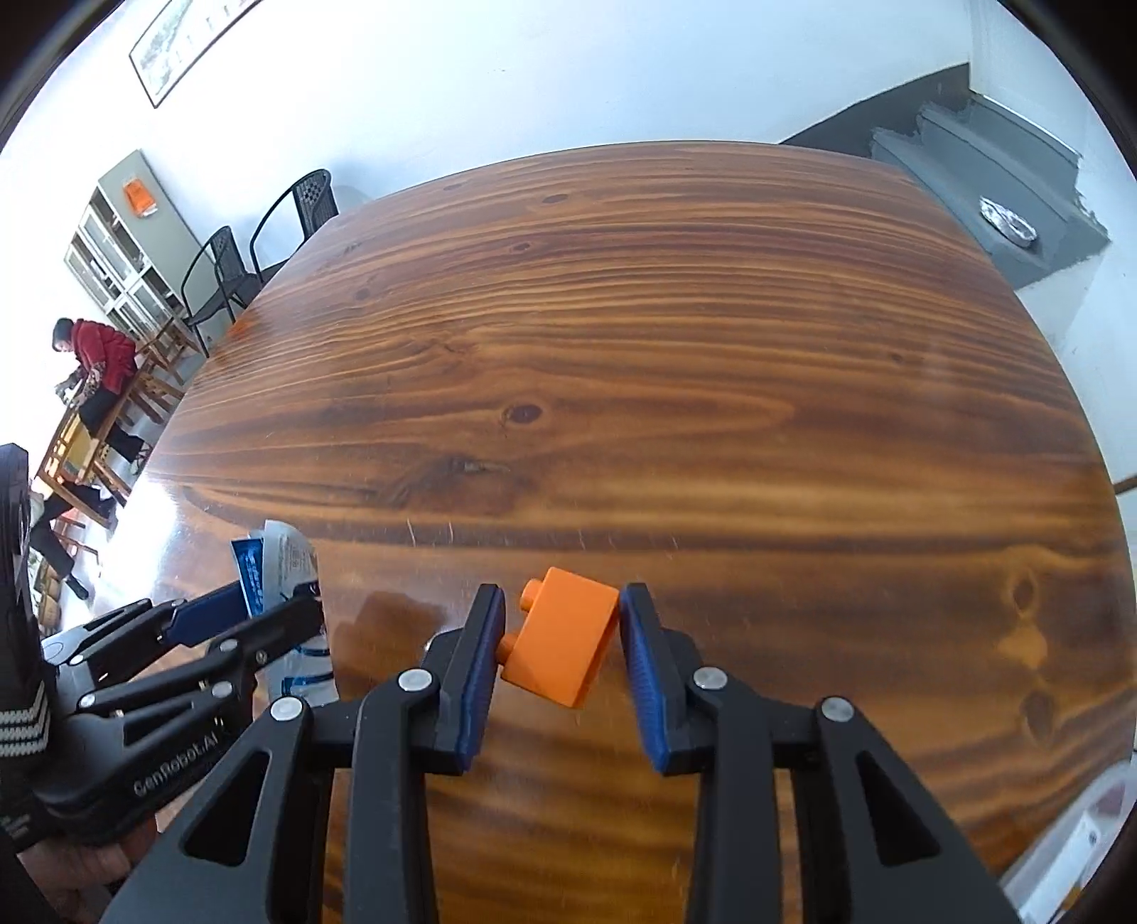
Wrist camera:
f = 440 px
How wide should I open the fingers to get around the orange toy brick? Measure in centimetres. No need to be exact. 2
